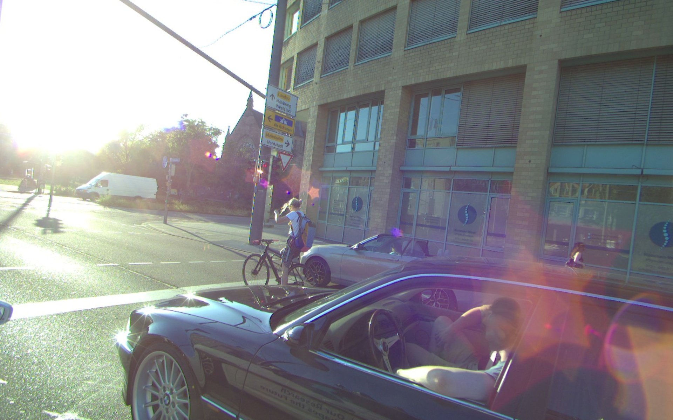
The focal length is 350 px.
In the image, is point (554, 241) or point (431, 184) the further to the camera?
point (431, 184)

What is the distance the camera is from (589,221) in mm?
10617

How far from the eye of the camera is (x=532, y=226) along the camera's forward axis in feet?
35.4

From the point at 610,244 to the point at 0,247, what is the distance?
608 inches

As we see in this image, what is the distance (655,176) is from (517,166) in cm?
347

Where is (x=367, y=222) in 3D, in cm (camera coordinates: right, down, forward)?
(137, 11, 1607)

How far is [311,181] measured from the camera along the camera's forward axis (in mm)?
18463

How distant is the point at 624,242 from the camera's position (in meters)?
10.1

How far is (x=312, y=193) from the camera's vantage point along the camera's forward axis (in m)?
18.5

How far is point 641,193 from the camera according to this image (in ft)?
32.8

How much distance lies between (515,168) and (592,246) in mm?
3198

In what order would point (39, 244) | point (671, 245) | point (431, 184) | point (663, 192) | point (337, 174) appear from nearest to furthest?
point (39, 244) → point (671, 245) → point (663, 192) → point (431, 184) → point (337, 174)

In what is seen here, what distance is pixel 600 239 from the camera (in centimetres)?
1044

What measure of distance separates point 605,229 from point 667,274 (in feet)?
5.89

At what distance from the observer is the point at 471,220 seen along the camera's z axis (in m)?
12.8

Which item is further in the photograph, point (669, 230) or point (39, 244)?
point (669, 230)

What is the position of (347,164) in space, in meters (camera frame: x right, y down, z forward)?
(0.46, -2.66, 17.35)

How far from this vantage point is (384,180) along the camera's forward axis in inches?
573

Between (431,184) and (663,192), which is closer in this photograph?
(663,192)

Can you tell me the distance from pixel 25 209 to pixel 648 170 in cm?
2400

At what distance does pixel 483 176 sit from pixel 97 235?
524 inches

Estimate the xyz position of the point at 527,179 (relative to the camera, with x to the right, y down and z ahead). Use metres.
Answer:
(6.00, -1.21, 10.96)

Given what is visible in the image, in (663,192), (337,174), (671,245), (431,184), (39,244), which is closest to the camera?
(39,244)
